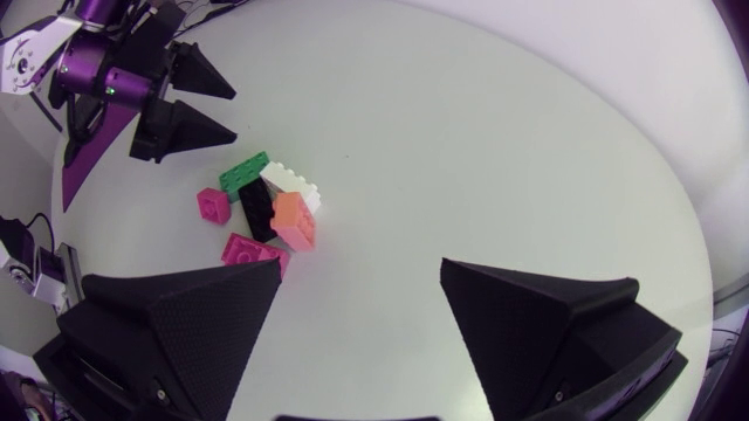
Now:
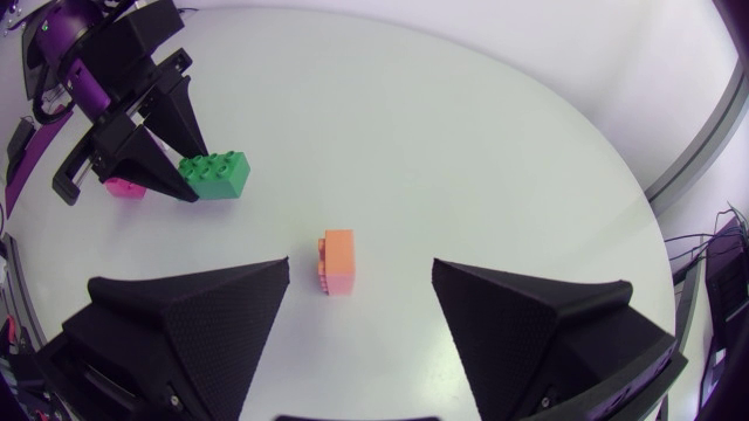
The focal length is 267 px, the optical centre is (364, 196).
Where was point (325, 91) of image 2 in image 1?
[510, 167]
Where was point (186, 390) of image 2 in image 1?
on the gripper
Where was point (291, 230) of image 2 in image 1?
hidden
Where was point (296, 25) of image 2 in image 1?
[446, 39]
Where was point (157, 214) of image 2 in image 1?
[309, 315]
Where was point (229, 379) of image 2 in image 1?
on the gripper
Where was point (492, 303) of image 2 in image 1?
on the gripper
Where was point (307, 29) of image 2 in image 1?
[462, 50]
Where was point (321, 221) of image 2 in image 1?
hidden
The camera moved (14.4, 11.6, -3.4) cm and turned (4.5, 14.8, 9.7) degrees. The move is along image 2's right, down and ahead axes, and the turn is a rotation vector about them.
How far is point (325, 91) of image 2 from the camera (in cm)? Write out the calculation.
Same point in image 1: (510, 167)
Lens distortion: too large to triangulate
Depth ~ 35.6 cm
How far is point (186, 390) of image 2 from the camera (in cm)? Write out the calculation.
Same point in image 1: it moves with the camera, so can't triangulate
Depth ~ 4.1 cm
